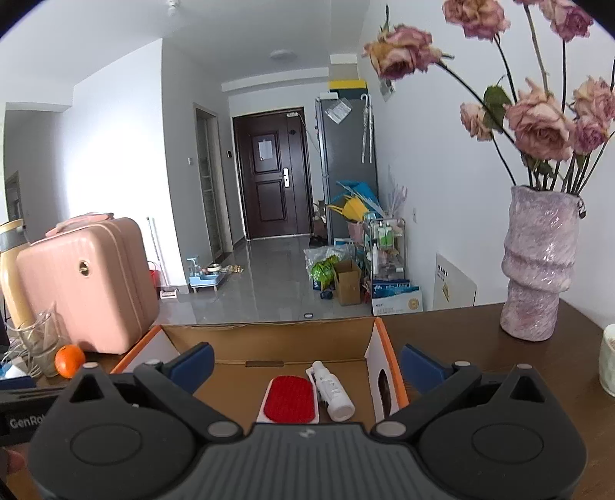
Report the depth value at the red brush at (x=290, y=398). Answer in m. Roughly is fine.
0.27 metres.
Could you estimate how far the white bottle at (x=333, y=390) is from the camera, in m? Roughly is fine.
0.30 metres.
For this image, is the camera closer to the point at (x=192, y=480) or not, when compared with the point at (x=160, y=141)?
Yes.
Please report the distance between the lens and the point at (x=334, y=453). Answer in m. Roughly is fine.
0.05 metres.
